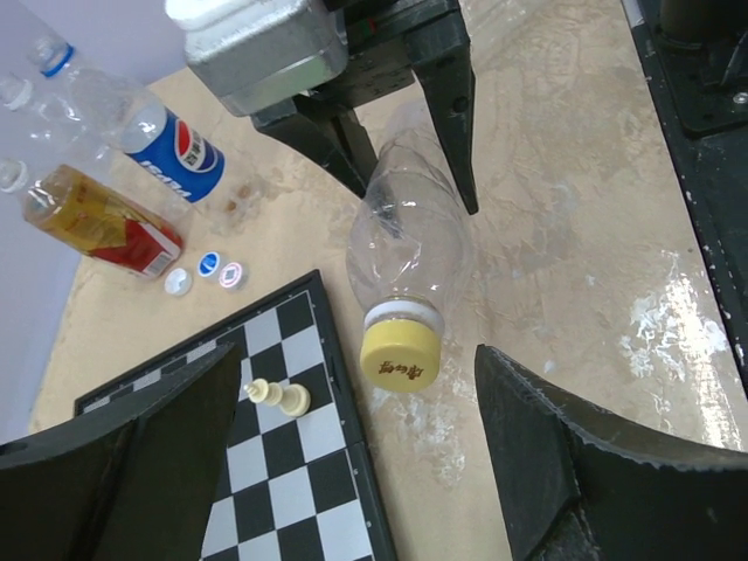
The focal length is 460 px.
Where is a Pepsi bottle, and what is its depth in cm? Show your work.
Location: (118, 108)
Edges: (124, 152), (163, 105)
Apparent span = sqrt((163 - 124)^2 + (152 - 105)^2) = 61 px
True span: about 5.3 cm
Distance = focal length * true span / apparent span = 460 * 5.3 / 61 = 40.0 cm
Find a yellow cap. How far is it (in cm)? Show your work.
Location: (401, 351)
Edges: (360, 355), (440, 355)
Apparent span = 440 - 360 = 80 px
True span: about 2.8 cm
Distance = focal length * true span / apparent span = 460 * 2.8 / 80 = 16.1 cm
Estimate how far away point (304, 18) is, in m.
0.116
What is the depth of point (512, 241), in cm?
36.6
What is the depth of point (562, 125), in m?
0.388
